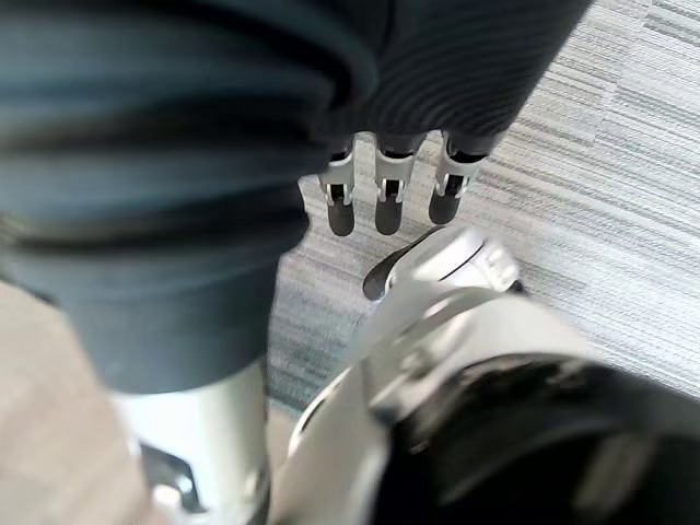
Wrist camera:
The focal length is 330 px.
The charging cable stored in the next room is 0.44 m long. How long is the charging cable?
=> 0.44 m
Would you say the grey carpeted floor at pixel (633, 197) sits under 10in away from the camera?
=> no
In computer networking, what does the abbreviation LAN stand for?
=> Local area network
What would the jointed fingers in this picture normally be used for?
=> They are normally used for gripping and holding objects.
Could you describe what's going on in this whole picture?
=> This is a close-up view of a robotic hand with pale, jointed fingers that have dark tips. Blurry dark and white parts fill much of the view, and a grey streaked floor lies below.
Less than 9in between the lens and the point at (477, 351)?
=> yes
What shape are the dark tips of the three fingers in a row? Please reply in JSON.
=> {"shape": "rounded"}
Which of the point at (334, 174) or the point at (314, 497) is the shorter distance from the camera?
=> Weighing the point at (334, 174) against the point at (314, 497) for camera distance, the nearer is the point at (314, 497).
